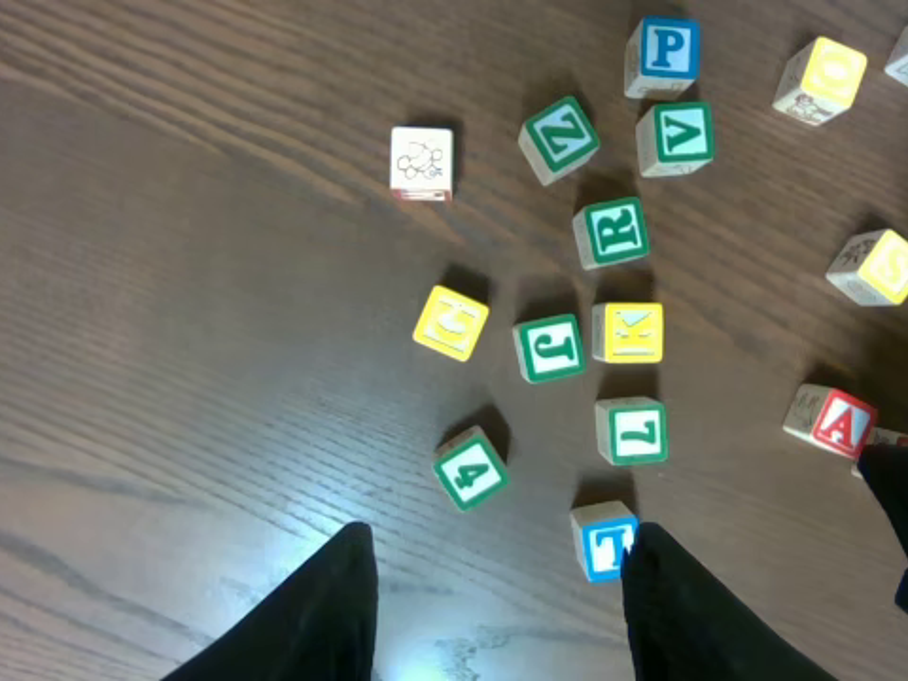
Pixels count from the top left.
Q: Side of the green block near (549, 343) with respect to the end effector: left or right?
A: right
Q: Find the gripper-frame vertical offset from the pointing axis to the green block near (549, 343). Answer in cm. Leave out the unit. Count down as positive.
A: 6.5
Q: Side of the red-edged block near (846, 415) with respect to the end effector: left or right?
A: right
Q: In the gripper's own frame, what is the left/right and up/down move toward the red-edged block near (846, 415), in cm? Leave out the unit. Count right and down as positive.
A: 18.5, 10.5
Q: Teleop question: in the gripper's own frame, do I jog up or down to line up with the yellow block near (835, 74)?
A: up
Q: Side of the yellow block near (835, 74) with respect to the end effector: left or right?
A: right
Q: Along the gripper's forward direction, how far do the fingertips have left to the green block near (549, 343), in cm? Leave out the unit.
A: 20.7
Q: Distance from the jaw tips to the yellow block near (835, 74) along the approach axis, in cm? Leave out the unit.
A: 27.4
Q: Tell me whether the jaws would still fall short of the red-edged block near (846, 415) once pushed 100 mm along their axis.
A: yes
